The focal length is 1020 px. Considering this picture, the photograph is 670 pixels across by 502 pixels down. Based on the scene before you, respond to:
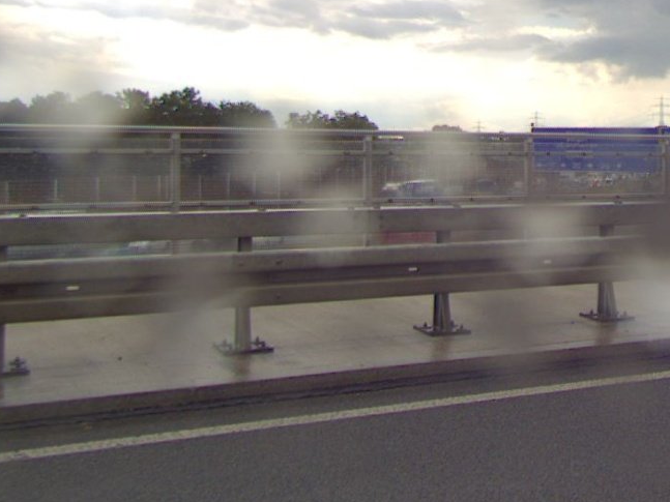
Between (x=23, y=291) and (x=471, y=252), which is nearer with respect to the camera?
(x=23, y=291)

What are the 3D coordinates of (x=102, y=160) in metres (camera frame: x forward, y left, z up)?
(9.32, 1.94, 0.77)

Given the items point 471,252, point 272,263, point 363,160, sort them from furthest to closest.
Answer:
point 363,160 > point 471,252 > point 272,263

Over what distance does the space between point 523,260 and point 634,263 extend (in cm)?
91

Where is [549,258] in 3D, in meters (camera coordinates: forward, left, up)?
(6.92, -1.47, -0.07)

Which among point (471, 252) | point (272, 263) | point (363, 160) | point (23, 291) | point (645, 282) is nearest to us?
point (23, 291)

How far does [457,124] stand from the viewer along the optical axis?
1038 cm

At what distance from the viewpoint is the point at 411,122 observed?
10.2 meters

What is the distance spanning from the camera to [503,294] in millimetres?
7979

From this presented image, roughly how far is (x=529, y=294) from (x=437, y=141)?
2.97 meters

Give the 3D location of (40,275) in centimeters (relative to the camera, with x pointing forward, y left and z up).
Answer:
(598, 153, -11)

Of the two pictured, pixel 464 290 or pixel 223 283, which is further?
pixel 464 290

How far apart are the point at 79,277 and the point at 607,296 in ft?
12.0

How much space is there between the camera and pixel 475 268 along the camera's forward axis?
6721mm

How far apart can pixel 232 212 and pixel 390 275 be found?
103 centimetres

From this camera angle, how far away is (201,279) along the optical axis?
20.4ft

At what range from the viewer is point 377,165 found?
33.5ft

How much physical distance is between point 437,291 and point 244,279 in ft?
4.46

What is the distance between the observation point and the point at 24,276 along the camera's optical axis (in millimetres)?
5937

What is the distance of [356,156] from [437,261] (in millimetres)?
3382

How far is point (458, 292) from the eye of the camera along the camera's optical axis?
7.95 metres

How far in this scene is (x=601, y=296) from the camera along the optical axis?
735cm

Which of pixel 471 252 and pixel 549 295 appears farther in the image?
pixel 549 295
